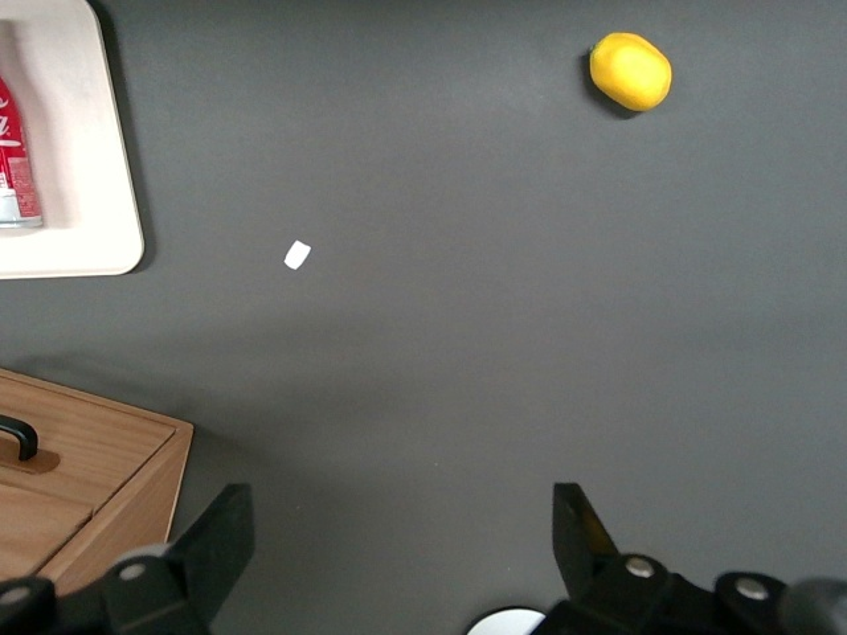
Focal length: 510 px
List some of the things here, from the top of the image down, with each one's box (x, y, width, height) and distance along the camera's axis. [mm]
1. white tray: [0, 0, 143, 279]; 478 mm
2. yellow lemon: [589, 33, 83, 78]; 454 mm
3. red soda can: [0, 78, 42, 151]; 484 mm
4. small white piece: [285, 241, 26, 29]; 534 mm
5. wooden drawer box: [0, 370, 193, 224]; 466 mm

